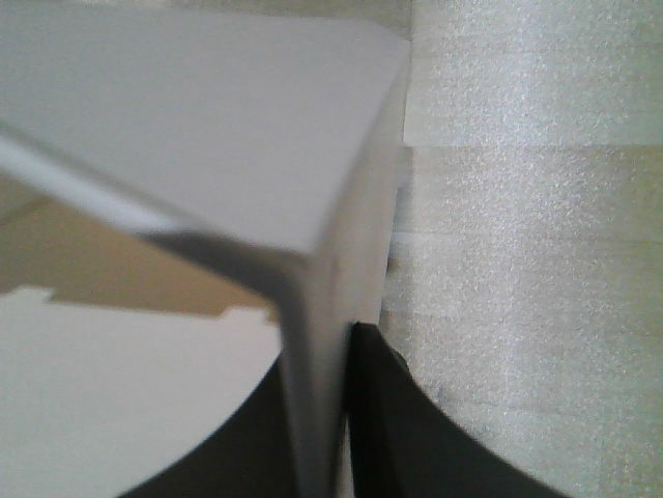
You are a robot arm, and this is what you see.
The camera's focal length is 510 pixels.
(1) I want to know how far point <190, 196> is from the camera.
Solution: Approx. 3.3 in.
(2) Is point <261, 76> out past 10 in from the camera? Write 1 for yes and 0 for no.
Solution: 0
(3) Tell me the distance from the camera to point <94, 145>.
Solution: Approx. 4.4 in.
